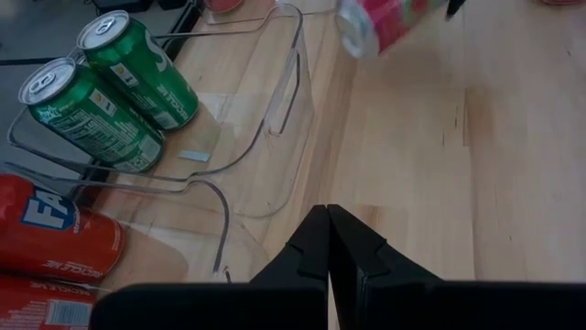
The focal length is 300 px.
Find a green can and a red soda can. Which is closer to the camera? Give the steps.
Green can: at (129, 60), depth ≈ 27.5 cm
Red soda can: at (43, 305), depth ≈ 22.4 cm
Depths: 22.4 < 27.5
Answer: red soda can
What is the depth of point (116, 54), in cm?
26.7
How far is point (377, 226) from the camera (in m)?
0.246
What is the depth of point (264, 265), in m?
0.255
